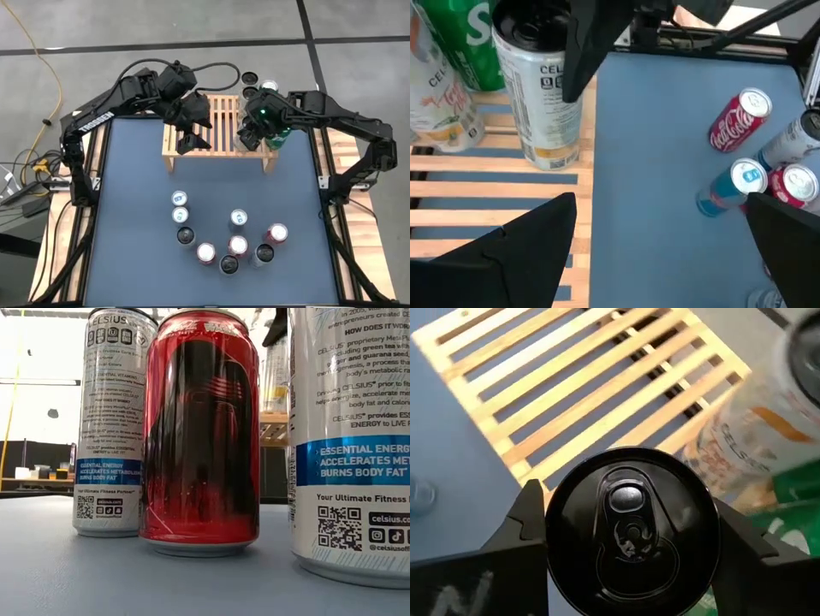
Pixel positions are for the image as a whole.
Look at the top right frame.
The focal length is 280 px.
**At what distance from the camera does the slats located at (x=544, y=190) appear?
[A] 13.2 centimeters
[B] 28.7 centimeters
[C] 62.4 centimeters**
[B] 28.7 centimeters

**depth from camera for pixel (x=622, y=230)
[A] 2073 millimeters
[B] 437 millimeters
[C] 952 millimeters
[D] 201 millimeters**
[B] 437 millimeters

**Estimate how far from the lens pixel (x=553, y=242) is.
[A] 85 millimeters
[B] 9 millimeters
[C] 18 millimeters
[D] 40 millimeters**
[A] 85 millimeters

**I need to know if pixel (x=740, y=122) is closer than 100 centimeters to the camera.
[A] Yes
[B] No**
[A] Yes

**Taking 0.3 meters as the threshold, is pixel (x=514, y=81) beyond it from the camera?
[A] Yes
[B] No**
[B] No

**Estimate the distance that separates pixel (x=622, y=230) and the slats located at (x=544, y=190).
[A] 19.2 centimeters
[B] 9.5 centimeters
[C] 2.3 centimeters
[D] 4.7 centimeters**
[A] 19.2 centimeters

